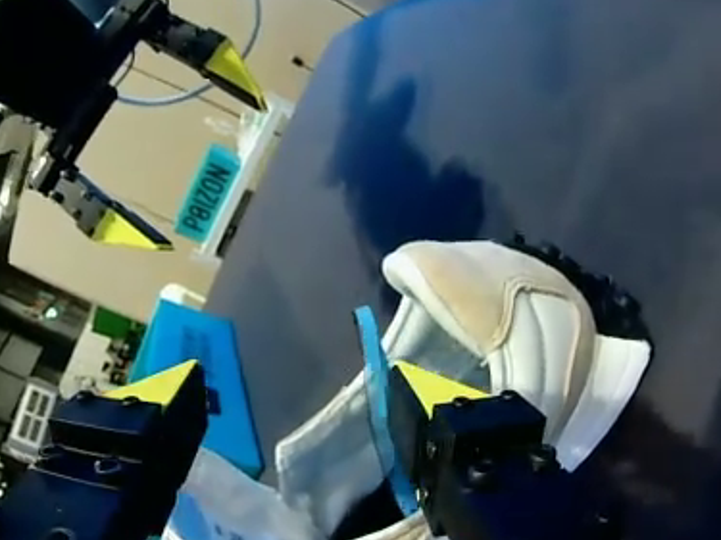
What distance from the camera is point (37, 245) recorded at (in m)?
1.973

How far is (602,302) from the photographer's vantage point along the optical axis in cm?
17.7

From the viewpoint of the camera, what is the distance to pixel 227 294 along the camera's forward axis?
2.669 ft

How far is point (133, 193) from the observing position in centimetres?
200.8

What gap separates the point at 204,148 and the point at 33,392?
7.426ft

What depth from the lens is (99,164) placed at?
6.162 feet

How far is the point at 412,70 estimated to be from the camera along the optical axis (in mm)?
450

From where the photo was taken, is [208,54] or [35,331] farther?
[35,331]

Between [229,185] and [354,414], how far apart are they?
1613 mm

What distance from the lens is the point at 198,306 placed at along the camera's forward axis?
2.102 metres

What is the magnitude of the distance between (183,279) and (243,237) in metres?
1.656

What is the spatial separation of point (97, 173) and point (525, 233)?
7.695 ft

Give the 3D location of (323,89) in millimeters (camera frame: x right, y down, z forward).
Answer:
(-67, -358, 752)

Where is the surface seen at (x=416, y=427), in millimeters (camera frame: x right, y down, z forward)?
(15, 39, 95)

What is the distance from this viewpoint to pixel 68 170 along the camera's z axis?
17.8 cm

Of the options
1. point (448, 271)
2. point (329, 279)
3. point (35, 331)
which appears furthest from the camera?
point (35, 331)

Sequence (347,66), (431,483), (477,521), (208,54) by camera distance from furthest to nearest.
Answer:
(347,66) → (208,54) → (431,483) → (477,521)

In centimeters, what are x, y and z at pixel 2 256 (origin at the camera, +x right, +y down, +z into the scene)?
(-671.4, 2.4, 553.6)

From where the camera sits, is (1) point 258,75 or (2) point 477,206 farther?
(1) point 258,75

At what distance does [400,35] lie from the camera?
0.515m

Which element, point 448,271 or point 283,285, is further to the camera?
point 283,285

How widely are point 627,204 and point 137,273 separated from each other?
2.549 meters

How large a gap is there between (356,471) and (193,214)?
1.649 m
